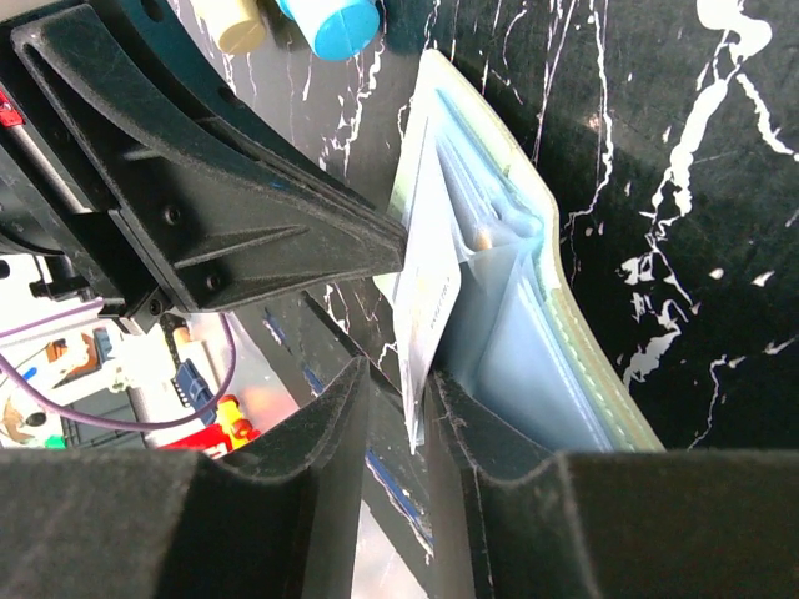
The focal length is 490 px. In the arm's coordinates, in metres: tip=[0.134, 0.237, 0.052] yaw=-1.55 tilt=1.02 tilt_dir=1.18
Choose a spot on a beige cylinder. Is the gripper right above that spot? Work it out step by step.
Beige cylinder: at (234, 21)
Going straight down, the gripper lands at: (409, 363)
Error right in the picture ~ -0.158 m
Error up in the picture ~ 0.093 m
Picture right, in the arm's axes = (cos(yaw), sin(yaw)) = (cos(-1.55), sin(-1.55)) = (0.021, -1.000)
Picture up, in the arm's axes = (-sin(yaw), cos(yaw)) = (1.000, 0.021)
Move = error right * picture right + error up * picture up = -0.158 * (0.021, -1.000) + 0.093 * (1.000, 0.021) = (0.090, 0.160) m
Target = tip + move = (0.134, 0.237) + (0.090, 0.160) = (0.224, 0.397) m
Length of the move = sqrt(0.090**2 + 0.160**2) = 0.184 m
Lined up (within 0.02 m)? 0.184 >= 0.02, so no
